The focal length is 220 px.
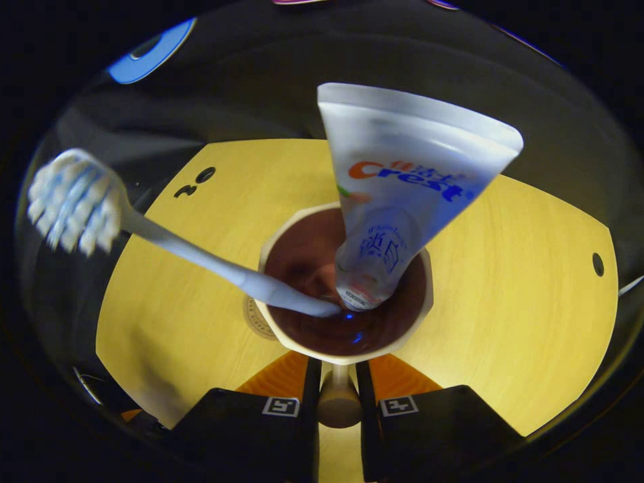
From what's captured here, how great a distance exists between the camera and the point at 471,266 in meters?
0.212

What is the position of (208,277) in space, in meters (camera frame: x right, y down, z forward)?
(-0.165, 0.057, 0.277)

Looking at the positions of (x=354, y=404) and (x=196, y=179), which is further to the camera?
(x=196, y=179)

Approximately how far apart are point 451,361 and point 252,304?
24.2cm

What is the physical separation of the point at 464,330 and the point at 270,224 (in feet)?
0.957

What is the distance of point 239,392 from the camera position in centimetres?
6.3

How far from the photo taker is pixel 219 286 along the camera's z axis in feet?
0.875

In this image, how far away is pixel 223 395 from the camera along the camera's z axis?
0.198 ft

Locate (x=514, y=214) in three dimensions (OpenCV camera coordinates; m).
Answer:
(0.287, -0.050, 0.227)

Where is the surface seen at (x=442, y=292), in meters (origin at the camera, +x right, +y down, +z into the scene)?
(0.133, 0.063, 0.207)

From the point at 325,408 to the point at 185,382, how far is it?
290 millimetres

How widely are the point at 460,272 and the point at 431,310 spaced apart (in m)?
0.063

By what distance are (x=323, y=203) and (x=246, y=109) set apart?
0.817 ft

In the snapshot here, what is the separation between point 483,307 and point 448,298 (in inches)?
1.92

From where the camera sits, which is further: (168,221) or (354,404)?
(168,221)

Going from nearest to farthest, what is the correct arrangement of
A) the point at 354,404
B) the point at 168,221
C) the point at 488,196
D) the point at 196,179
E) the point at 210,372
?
1. the point at 354,404
2. the point at 210,372
3. the point at 488,196
4. the point at 168,221
5. the point at 196,179

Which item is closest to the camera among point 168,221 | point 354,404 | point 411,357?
point 354,404

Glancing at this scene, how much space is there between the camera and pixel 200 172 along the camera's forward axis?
16.56 inches

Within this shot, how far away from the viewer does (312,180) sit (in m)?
0.325

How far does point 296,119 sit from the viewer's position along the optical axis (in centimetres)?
32.0

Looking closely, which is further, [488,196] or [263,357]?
[488,196]

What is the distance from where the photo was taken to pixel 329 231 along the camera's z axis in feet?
0.342

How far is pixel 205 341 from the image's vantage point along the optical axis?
0.230m
